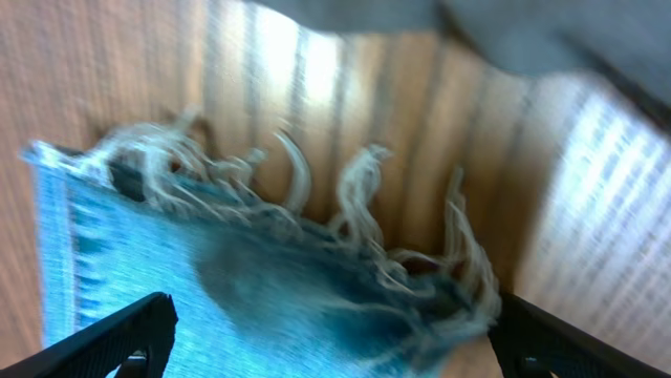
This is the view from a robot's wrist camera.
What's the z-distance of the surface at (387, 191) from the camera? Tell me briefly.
Along the camera's viewing axis, the surface at (387, 191) is 9cm out.
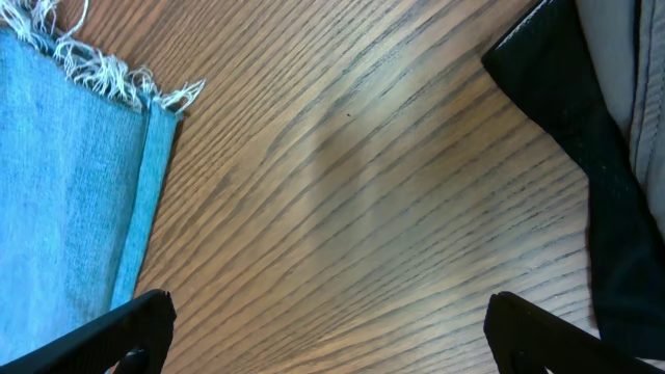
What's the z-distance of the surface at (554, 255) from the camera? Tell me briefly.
Along the camera's viewing axis, the surface at (554, 255) is 16cm out.
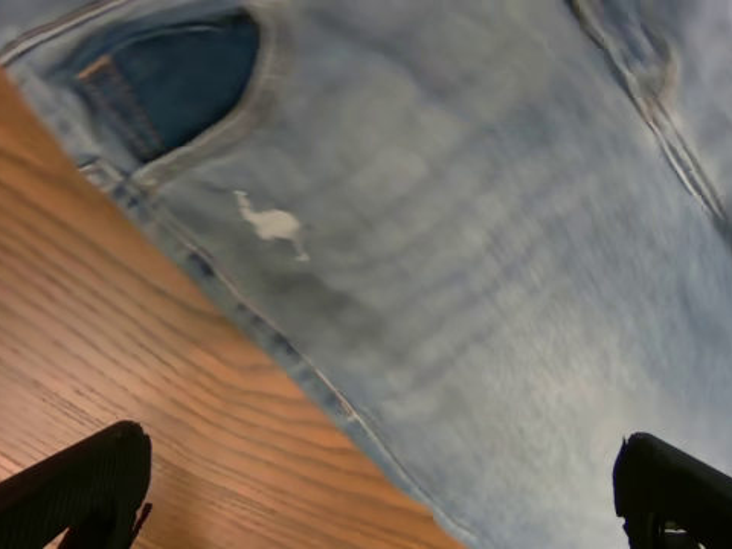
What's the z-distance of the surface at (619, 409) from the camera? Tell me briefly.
Along the camera's viewing axis, the surface at (619, 409) is 28cm out.
